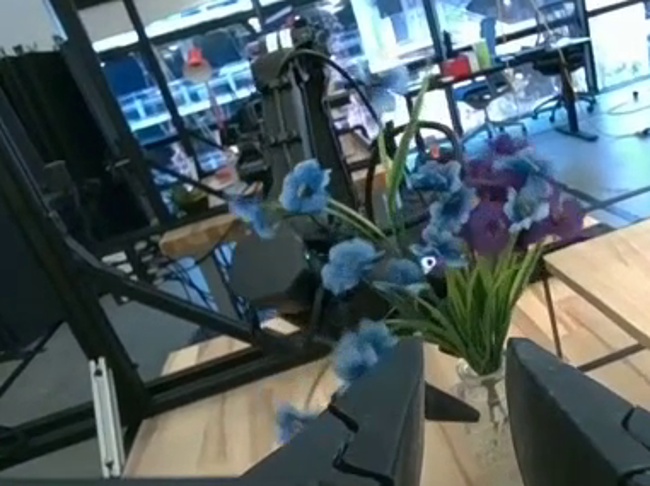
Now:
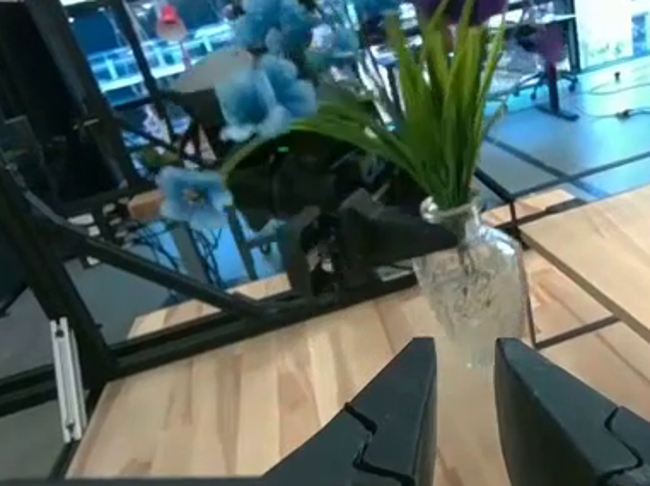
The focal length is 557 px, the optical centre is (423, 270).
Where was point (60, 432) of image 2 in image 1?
[100, 469]
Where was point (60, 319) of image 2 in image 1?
[98, 359]
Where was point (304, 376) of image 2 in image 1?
hidden
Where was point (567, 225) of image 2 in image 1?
[591, 253]
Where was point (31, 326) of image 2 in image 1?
[67, 362]
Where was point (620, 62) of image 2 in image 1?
[637, 81]
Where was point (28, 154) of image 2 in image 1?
[64, 196]
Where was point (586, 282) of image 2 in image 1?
[613, 312]
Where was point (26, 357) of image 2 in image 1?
[64, 393]
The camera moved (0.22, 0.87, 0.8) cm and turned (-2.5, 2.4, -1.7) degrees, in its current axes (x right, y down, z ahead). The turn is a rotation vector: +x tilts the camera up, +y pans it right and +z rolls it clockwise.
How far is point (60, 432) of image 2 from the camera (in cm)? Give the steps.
In image 1: (100, 469)
Lens distortion: small
Without the rotation = (100, 469) rotated by (2.5, -2.4, 1.7) degrees = (67, 437)
Disparity in x = 67 - 60 = 7 px, too small to triangulate
Depth by eye: about 65.9 cm
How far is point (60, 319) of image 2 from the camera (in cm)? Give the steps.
In image 1: (98, 359)
Lens distortion: small
Without the rotation = (98, 359) rotated by (2.5, -2.4, 1.7) degrees = (66, 326)
Disparity in y = 326 - 319 = 7 px, too small to triangulate
Depth by eye: about 68.6 cm
